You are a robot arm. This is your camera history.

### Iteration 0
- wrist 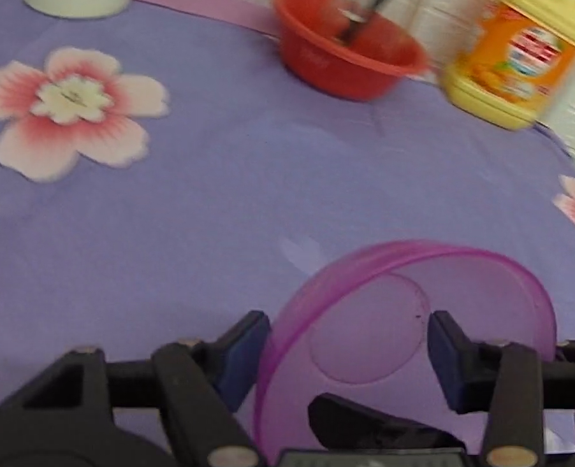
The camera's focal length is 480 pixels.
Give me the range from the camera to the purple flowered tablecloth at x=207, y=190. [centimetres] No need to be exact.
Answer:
32 cm
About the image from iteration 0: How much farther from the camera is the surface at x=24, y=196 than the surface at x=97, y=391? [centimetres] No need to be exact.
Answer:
18 cm

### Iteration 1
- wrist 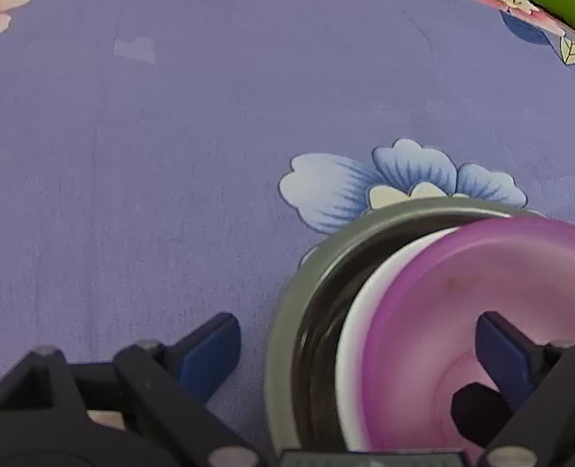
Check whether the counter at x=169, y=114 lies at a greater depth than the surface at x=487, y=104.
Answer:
No
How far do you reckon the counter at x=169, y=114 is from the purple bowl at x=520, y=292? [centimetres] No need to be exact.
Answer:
20 cm
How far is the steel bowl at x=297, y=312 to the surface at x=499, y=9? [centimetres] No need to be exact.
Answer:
42 cm

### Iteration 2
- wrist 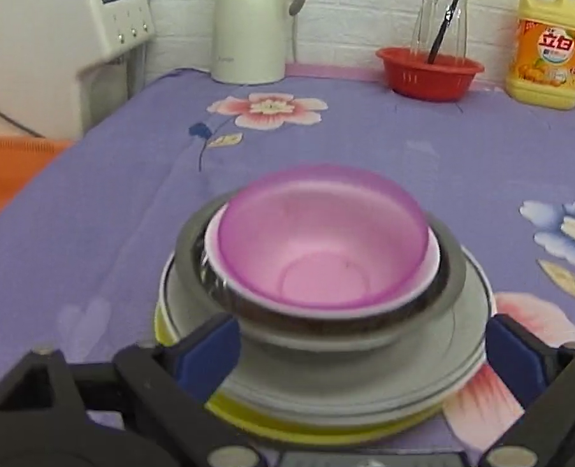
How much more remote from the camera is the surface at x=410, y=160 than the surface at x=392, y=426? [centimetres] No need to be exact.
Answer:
30 cm
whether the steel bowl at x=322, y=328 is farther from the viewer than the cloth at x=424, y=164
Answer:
No
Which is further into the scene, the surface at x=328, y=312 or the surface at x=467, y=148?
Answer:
The surface at x=467, y=148
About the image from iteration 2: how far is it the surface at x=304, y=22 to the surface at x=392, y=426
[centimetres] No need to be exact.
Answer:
80 cm
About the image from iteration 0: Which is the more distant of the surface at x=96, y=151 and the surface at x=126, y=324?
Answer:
The surface at x=96, y=151
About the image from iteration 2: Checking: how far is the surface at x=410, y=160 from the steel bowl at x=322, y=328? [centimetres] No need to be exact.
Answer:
35 cm
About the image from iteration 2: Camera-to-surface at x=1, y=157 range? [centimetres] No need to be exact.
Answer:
72 cm
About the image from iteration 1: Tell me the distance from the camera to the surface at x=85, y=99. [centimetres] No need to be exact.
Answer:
26 cm
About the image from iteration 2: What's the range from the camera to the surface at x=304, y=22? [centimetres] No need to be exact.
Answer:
83 cm
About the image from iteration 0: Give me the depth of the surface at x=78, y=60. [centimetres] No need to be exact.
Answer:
37 cm
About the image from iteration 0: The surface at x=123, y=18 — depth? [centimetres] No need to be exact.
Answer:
45 cm
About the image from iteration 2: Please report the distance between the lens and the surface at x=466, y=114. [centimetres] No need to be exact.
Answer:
66 cm
